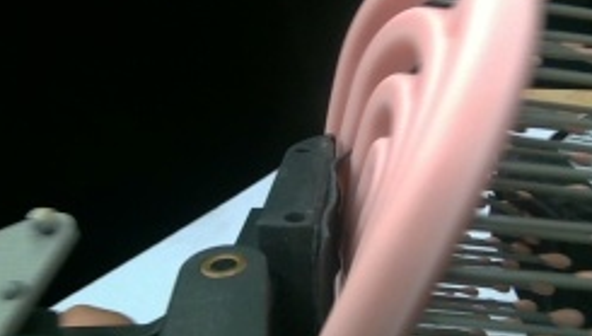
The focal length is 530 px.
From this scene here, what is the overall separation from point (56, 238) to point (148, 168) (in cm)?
112.3

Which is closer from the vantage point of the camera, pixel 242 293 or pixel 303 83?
pixel 242 293

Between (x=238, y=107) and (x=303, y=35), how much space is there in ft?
0.864

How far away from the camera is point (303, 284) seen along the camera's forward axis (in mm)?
78

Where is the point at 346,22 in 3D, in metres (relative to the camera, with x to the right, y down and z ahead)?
(0.143, -0.404, 1.443)

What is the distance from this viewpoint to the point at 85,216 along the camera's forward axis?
3.814 feet

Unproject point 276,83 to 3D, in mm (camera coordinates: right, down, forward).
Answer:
(-45, -218, 1363)

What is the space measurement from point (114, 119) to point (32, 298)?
1090 millimetres

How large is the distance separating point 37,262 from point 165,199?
1.157m

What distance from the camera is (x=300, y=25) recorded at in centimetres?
137.0

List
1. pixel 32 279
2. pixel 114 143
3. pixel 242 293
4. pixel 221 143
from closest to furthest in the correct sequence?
pixel 242 293
pixel 32 279
pixel 114 143
pixel 221 143

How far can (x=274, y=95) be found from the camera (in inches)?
53.84

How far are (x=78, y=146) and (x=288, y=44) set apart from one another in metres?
0.548

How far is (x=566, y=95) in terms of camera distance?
526 mm

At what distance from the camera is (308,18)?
1.378 metres

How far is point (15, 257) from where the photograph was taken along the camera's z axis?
0.124 metres

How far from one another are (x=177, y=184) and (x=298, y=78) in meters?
0.411

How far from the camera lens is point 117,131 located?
3.820 ft

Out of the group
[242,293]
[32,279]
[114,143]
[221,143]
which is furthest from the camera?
[221,143]

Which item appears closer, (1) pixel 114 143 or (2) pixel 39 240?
(2) pixel 39 240

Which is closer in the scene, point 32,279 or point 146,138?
point 32,279

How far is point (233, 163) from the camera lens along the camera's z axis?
1.336 m

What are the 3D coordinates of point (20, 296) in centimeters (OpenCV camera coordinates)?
(-5.5, 2.6, 11.7)
